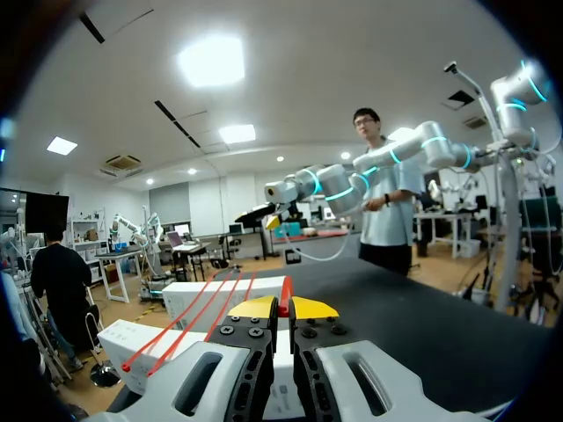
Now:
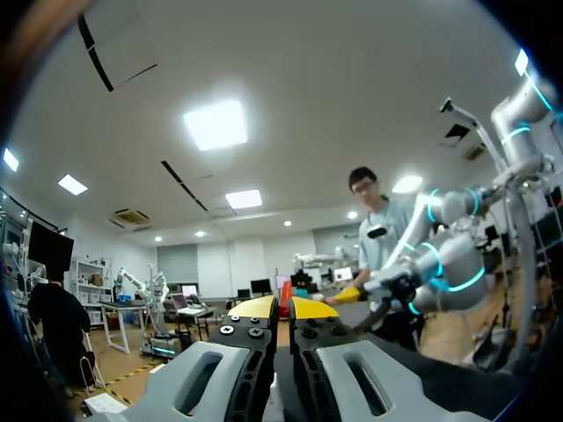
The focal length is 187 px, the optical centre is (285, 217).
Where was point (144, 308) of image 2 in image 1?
[140, 251]
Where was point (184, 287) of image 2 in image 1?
[177, 227]
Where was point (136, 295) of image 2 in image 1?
[131, 242]
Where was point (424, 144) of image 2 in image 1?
[425, 100]
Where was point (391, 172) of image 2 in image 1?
[391, 120]
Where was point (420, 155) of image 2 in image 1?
[420, 109]
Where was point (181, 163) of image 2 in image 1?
[175, 101]
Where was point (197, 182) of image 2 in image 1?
[190, 119]
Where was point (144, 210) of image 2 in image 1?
[135, 154]
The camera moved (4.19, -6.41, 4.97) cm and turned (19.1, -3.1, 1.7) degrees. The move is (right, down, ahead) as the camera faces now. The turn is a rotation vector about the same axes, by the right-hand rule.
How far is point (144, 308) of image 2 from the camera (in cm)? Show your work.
Match in image 1: (140, 251)
Lens distortion: too large to triangulate
Estimated depth ≈ 203.0 cm
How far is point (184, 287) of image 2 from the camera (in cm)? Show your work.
Match in image 1: (177, 227)
Lens distortion: too large to triangulate
Estimated depth ≈ 492.5 cm
